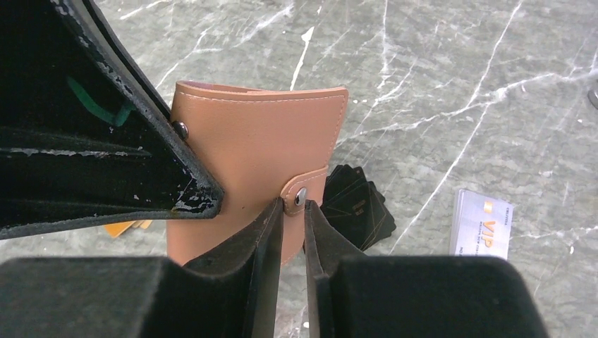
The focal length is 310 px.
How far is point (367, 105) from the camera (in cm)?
33.1
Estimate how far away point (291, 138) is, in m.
0.13
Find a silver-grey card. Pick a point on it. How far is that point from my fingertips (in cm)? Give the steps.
Where the fingertips would meet: at (292, 206), depth ≈ 14.9 cm
Silver-grey card: at (483, 225), depth ≈ 30.5 cm
Ahead = object depth - fingertip depth = 30.5 - 14.9 = 15.6 cm
Right of the fingertips ≈ 18.5 cm
Down from the fingertips ≈ 4.0 cm
Straight-line distance = sqrt(ahead^2 + right^2 + down^2) = sqrt(15.6^2 + 18.5^2 + 4.0^2) = 24.5 cm
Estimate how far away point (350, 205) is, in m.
0.30
